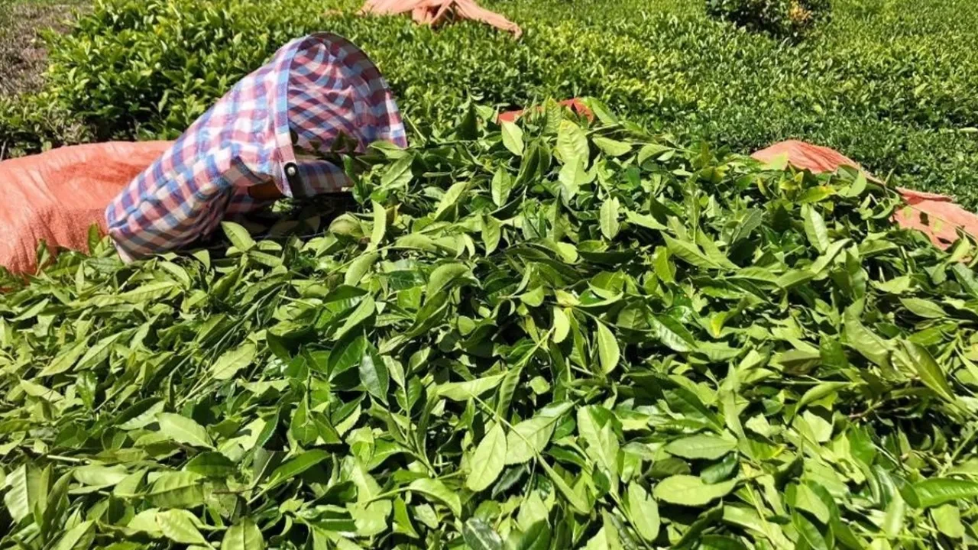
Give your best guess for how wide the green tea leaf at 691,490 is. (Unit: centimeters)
Approximately 2.7 centimeters
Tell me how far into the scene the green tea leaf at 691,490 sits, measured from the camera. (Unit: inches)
Approximately 37.4 inches
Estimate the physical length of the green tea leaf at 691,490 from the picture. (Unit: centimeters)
Approximately 7.5 centimeters
